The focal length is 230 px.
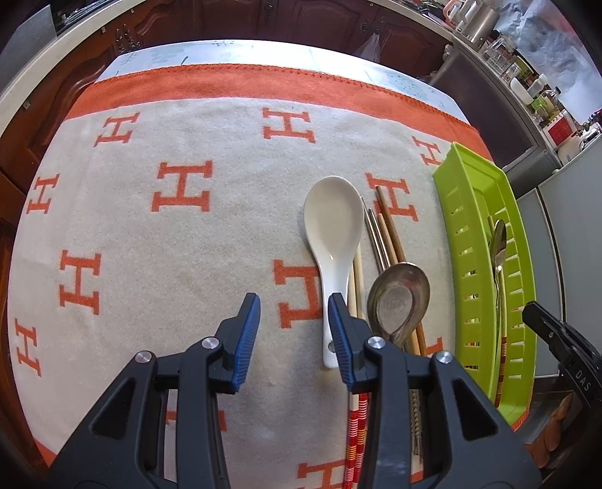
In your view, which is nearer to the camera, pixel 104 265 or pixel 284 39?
pixel 104 265

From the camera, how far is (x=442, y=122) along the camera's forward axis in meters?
0.272

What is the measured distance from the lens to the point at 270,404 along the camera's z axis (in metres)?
0.116

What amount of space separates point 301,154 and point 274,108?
2.48 inches

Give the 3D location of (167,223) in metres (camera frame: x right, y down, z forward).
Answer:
(-0.088, -0.009, 0.143)

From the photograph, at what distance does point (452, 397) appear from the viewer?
0.044 meters

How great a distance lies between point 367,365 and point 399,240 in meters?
0.130

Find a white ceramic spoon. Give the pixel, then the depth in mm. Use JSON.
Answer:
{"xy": [330, 218], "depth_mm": 153}

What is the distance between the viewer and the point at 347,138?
0.204m

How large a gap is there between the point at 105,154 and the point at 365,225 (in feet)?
0.788

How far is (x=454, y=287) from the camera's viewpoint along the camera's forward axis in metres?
0.174

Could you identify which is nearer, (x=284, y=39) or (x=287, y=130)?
(x=287, y=130)

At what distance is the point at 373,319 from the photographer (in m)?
0.140

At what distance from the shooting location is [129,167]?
15.1 centimetres

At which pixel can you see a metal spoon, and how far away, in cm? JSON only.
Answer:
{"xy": [399, 296], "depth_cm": 12.9}

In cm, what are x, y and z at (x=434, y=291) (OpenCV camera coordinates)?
(11.9, 4.7, 16.7)

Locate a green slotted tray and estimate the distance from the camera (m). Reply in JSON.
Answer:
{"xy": [473, 195], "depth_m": 0.155}

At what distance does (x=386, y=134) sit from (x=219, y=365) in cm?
25.2

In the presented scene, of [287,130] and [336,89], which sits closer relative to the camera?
[287,130]

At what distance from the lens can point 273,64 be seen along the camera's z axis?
23.9 centimetres
